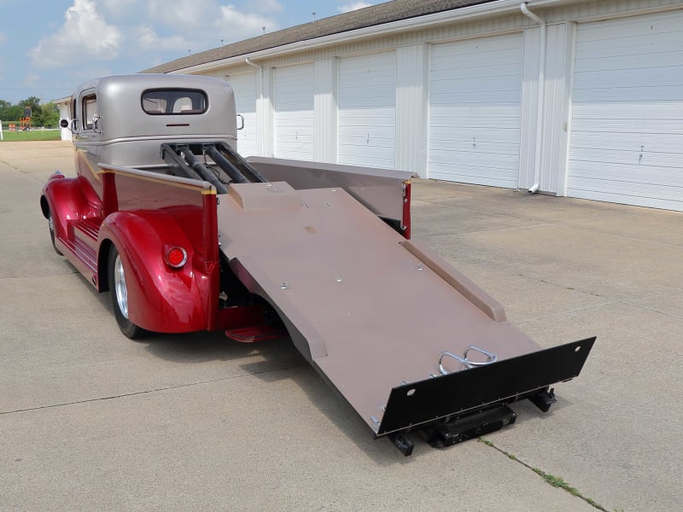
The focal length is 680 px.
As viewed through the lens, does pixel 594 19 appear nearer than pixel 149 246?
No

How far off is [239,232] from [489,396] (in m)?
2.01

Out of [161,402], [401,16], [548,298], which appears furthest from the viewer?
[401,16]

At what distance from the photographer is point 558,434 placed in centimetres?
358

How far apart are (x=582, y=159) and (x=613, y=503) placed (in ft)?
33.0

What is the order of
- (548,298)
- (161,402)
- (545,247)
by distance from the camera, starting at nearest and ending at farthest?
(161,402)
(548,298)
(545,247)

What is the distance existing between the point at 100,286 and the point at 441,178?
442 inches

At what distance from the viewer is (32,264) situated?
7.48 metres

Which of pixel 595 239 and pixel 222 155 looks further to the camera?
pixel 595 239

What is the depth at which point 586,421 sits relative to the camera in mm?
3719

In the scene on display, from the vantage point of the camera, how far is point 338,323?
3899 millimetres

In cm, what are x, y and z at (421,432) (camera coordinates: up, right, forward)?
(-90, 41, 352)

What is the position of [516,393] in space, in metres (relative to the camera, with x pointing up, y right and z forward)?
(-0.71, 0.90, 3.54)

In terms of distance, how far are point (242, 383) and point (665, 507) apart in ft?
7.83

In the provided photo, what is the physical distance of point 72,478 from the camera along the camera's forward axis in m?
3.08

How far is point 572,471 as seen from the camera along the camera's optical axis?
10.5 feet

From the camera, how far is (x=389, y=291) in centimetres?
429

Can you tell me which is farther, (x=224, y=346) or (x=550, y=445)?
(x=224, y=346)

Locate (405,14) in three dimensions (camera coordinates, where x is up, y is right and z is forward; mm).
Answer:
(5462, 1439, 15520)

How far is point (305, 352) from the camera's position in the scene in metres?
3.70

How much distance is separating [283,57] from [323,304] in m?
18.0

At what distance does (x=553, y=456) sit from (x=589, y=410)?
0.64 meters

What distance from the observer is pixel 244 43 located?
28714mm
